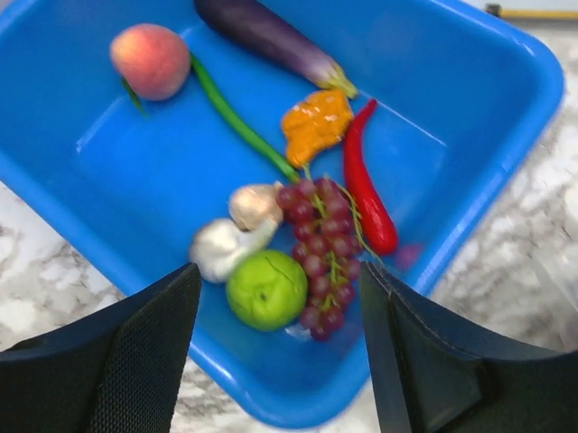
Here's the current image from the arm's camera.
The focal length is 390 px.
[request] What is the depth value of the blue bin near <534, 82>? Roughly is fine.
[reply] 26 cm
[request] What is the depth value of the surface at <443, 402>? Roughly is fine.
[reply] 7 cm
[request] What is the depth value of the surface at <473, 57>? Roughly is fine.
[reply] 29 cm
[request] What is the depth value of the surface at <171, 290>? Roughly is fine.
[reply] 11 cm
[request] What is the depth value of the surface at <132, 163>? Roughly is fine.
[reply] 41 cm
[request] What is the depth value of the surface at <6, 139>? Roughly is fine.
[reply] 34 cm
